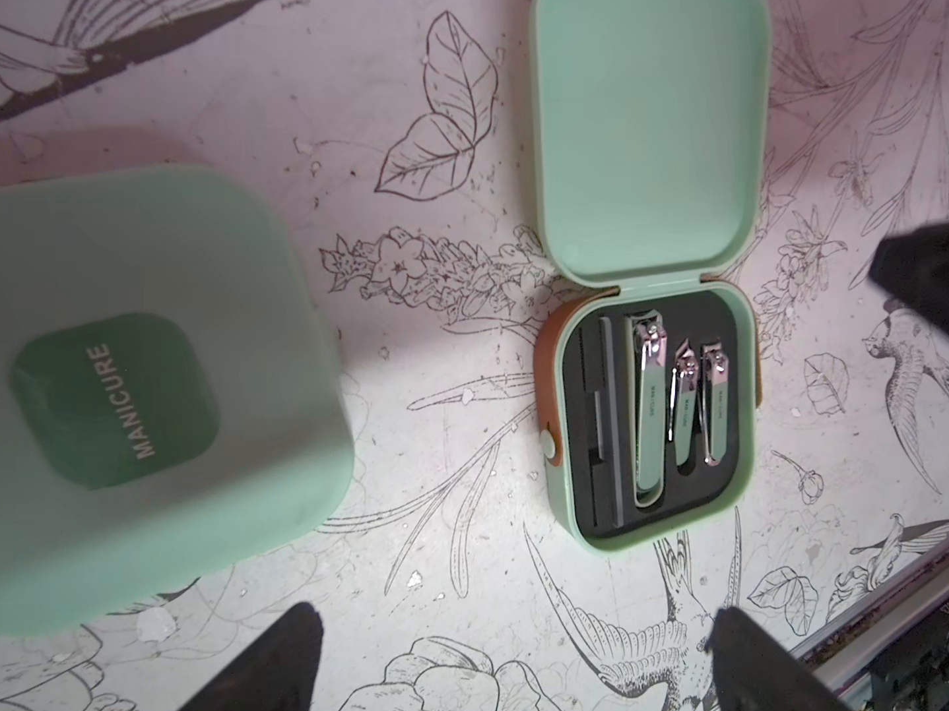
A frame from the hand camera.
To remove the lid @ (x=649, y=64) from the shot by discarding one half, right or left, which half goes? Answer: right
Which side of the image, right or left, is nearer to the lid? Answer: right
